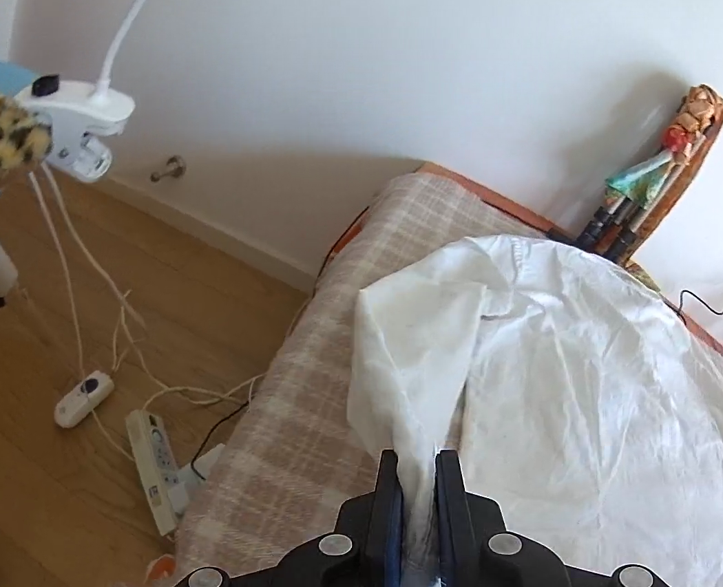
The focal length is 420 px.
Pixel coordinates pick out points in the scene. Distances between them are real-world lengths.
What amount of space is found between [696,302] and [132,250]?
1052mm

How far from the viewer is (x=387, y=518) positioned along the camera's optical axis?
0.08 metres

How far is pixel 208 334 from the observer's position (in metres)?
0.67

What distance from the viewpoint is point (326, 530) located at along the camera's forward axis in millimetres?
176

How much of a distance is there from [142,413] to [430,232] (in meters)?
0.42

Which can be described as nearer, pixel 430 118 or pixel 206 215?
pixel 430 118

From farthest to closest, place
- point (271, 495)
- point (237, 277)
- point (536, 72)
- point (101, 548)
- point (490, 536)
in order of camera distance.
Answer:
point (237, 277) > point (536, 72) > point (101, 548) > point (271, 495) > point (490, 536)

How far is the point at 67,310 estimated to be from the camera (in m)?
0.60

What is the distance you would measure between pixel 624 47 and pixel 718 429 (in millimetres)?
512

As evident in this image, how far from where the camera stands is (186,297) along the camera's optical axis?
706 mm

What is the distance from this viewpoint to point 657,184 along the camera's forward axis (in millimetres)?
457

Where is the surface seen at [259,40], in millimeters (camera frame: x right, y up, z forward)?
(-175, 409, 581)

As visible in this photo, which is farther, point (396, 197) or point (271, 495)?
point (396, 197)

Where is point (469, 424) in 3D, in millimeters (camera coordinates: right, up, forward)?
(66, -80, 246)

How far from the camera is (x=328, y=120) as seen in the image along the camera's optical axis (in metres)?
0.63

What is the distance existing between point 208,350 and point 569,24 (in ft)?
2.35

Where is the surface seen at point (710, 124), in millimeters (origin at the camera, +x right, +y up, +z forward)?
(451, 254, 393)

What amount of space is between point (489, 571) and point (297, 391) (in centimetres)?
17.9

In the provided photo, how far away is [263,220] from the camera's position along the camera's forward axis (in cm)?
77.0

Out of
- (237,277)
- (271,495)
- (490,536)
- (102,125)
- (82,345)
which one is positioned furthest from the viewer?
(237,277)

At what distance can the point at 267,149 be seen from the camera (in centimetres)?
68.9

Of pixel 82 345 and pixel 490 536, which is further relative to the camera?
pixel 82 345

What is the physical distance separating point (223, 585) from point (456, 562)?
45mm
